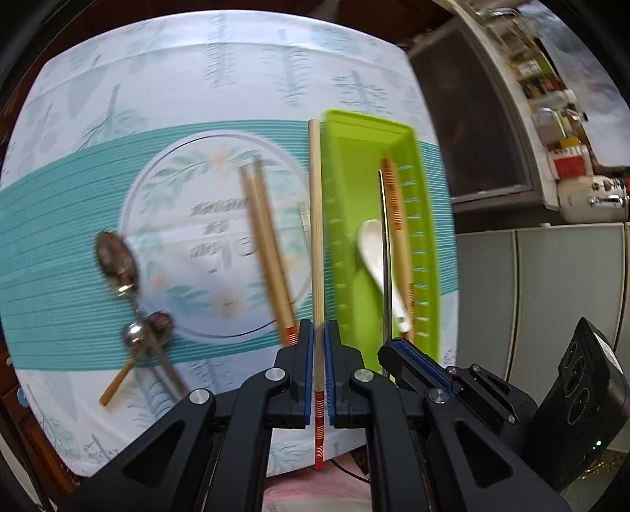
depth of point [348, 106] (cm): 24
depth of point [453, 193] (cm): 58
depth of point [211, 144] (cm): 19
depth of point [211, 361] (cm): 20
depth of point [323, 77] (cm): 23
